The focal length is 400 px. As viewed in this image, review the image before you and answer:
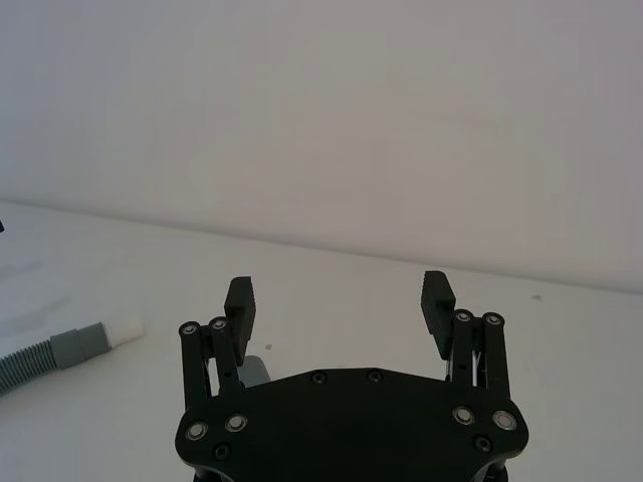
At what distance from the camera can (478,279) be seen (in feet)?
1.416

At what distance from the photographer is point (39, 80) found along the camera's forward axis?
0.447 m

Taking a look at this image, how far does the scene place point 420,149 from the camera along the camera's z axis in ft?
1.322

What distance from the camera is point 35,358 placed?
280mm

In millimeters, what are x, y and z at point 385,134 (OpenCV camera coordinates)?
(63, -108, 402)

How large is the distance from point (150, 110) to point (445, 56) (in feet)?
1.046

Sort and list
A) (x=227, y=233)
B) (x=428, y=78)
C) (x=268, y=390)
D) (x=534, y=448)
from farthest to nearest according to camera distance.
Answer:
(x=227, y=233) > (x=428, y=78) > (x=534, y=448) > (x=268, y=390)

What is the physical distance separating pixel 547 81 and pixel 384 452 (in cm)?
37.0

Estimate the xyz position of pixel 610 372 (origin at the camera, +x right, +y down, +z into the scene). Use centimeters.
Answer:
(24.1, 11.1, 32.8)

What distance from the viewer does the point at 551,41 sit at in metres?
0.334

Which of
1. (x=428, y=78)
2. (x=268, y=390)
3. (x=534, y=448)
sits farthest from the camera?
(x=428, y=78)

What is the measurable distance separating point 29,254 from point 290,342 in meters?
0.313

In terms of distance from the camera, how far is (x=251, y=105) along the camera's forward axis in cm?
41.5

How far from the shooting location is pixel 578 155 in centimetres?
37.7

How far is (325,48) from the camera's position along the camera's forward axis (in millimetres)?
371

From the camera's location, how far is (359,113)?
397mm

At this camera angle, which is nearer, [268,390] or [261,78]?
[268,390]

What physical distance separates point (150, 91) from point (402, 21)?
0.275m

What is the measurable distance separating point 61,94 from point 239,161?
0.221 m

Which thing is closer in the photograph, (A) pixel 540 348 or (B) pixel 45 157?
(A) pixel 540 348

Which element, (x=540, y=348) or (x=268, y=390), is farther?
(x=540, y=348)

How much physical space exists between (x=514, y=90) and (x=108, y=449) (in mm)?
423

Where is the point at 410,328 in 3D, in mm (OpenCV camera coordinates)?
(76, 77, 344)
